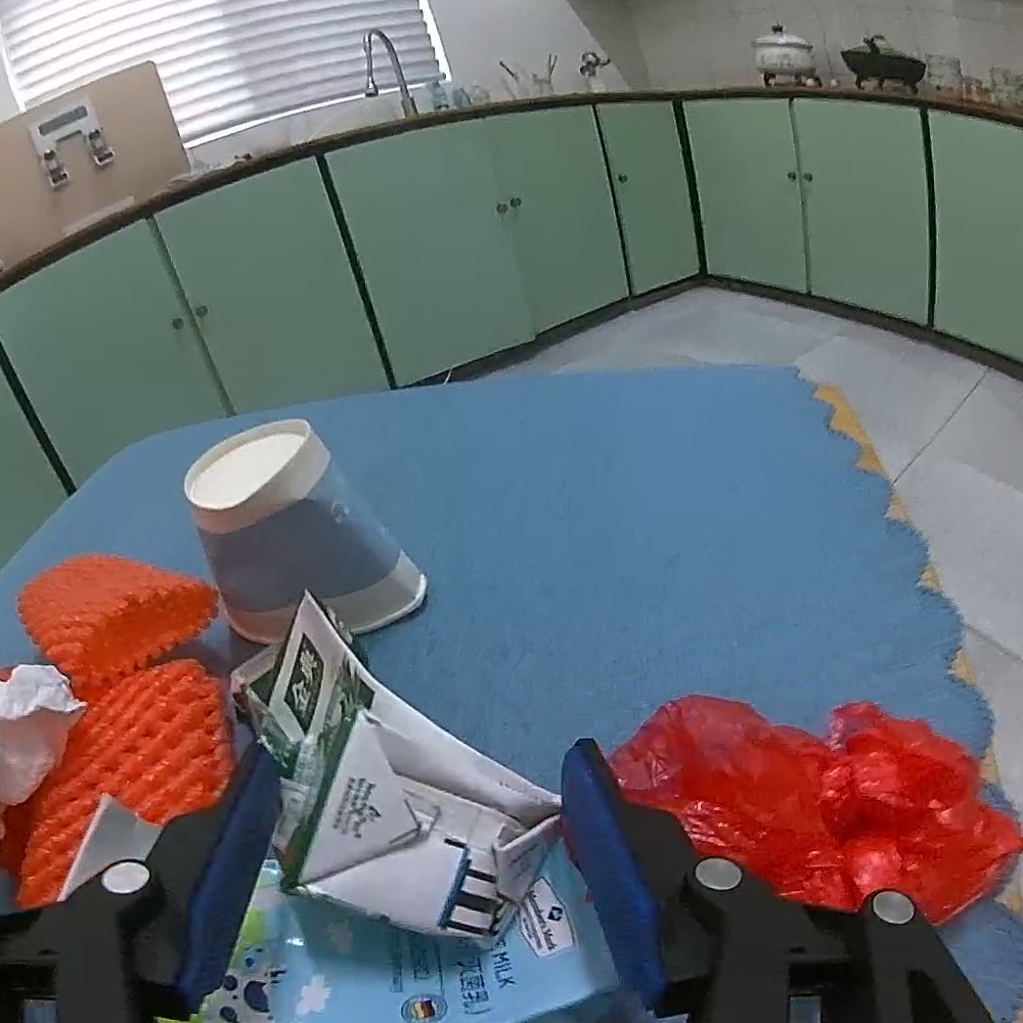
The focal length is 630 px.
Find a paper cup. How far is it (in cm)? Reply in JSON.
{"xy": [298, 530], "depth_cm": 19.9}
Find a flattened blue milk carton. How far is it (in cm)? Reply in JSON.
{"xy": [400, 990], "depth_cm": 9.8}
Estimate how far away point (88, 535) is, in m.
0.392
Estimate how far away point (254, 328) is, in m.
1.388
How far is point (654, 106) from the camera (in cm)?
155.5
